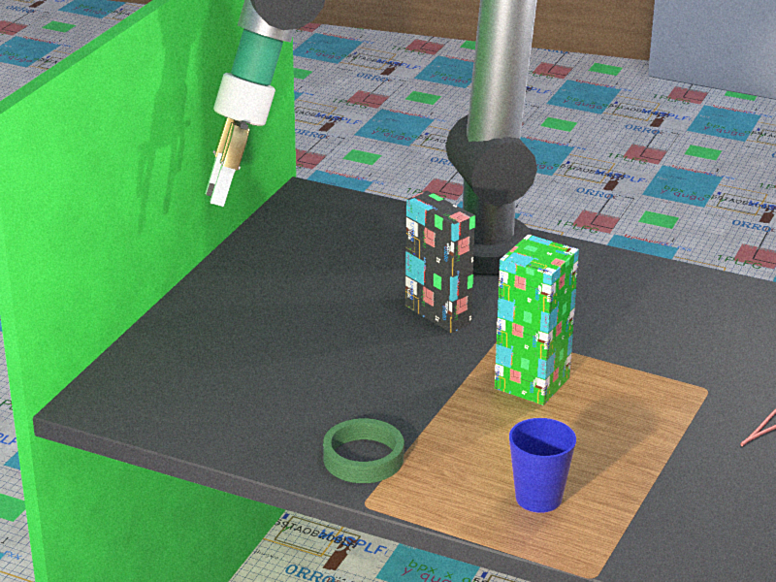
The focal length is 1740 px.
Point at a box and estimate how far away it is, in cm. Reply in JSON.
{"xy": [535, 318], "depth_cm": 208.1}
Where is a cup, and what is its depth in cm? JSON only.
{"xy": [540, 462], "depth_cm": 190.9}
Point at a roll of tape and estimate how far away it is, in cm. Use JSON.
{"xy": [363, 468], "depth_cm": 199.2}
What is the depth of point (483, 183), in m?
2.330
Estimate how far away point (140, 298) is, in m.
2.294
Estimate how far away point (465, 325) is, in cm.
228.9
